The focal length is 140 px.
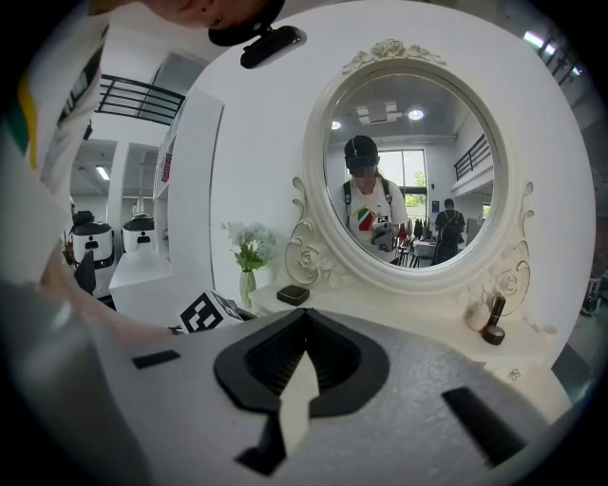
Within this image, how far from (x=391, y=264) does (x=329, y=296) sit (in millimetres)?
181

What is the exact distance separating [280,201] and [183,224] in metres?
0.624

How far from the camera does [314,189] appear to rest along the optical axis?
1.175 feet

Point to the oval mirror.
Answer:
(413, 162)

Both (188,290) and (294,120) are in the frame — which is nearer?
(294,120)

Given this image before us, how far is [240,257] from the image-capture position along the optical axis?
1.349 feet

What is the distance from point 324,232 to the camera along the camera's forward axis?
1.160 ft

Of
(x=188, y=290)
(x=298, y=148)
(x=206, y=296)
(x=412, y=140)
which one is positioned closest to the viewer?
(x=206, y=296)

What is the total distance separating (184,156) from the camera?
587 millimetres

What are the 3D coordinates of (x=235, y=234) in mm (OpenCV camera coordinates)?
(-188, -10, 356)

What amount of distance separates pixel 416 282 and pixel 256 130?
2.525 feet

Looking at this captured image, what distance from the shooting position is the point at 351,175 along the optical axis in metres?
0.345

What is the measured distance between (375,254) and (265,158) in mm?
498

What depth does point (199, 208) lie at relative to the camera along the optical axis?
2.349ft

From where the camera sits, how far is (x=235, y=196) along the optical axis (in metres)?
0.613

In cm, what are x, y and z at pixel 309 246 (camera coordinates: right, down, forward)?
(0.9, 2.0, 38.6)

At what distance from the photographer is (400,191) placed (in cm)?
30.1

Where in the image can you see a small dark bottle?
(493,324)

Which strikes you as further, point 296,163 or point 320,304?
point 296,163
